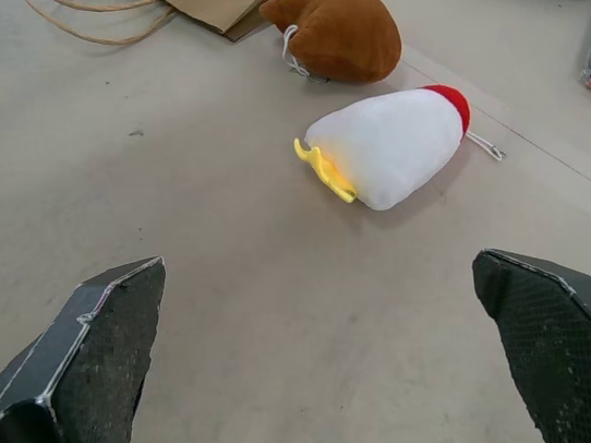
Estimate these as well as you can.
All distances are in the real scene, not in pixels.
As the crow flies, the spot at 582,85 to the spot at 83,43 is 39 centimeters.
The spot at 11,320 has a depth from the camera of 18 centimeters.
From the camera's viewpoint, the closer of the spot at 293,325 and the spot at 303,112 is the spot at 293,325.
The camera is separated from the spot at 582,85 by 35 centimeters.
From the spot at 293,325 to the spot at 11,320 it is 12 centimeters.
